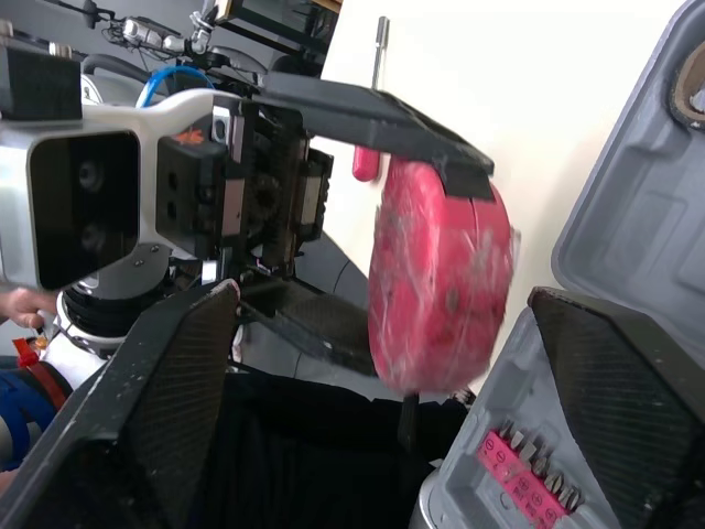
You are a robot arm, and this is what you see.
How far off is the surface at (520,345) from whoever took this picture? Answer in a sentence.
The camera is separated from the surface at (520,345) by 19.4 cm.
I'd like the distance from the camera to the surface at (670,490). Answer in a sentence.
From the viewpoint of this photo, the surface at (670,490) is 5.9 cm away.
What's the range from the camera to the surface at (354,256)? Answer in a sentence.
From the look of it, the surface at (354,256) is 40.7 cm from the camera.
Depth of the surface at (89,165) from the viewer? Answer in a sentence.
From the viewpoint of this photo, the surface at (89,165) is 11.1 cm away.
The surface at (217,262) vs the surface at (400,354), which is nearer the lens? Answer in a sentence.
Between the surface at (217,262) and the surface at (400,354), the one more in the foreground is the surface at (400,354).
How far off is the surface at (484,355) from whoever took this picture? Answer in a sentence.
In camera coordinates, the surface at (484,355) has a depth of 8.2 cm.
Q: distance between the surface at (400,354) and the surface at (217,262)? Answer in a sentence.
The distance from the surface at (400,354) to the surface at (217,262) is 8.0 cm.
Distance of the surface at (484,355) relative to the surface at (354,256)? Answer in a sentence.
distance from the surface at (354,256) to the surface at (484,355) is roughly 32.6 cm
